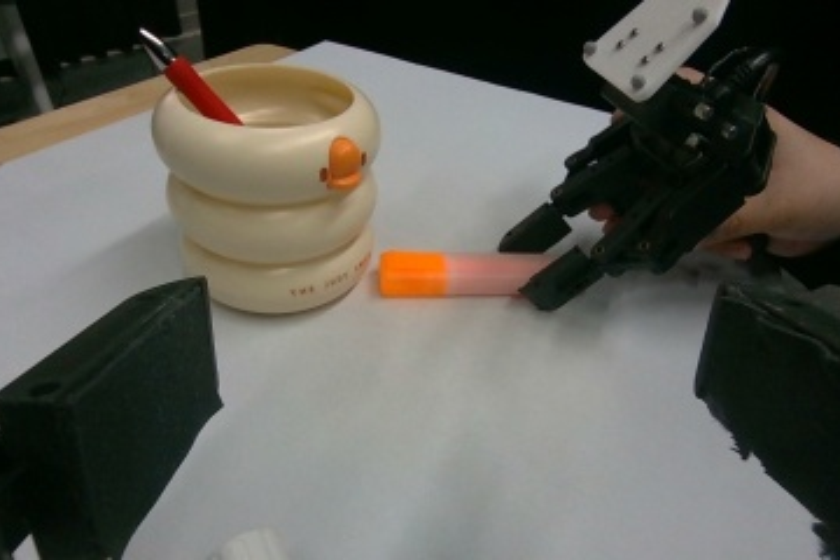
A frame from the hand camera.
Which is closer: the orange-capped pink highlighter @ column 416, row 274, the cream ringed pen holder @ column 271, row 187?

The cream ringed pen holder.

Set the gripper width for the cream ringed pen holder @ column 271, row 187: how wide is it?

97 mm.

I want to know how far the red pen @ column 173, row 64 is from the camera.

217 mm.

Please give distance of the cream ringed pen holder @ column 271, row 187 from the red pen @ column 173, row 64.

72 mm.

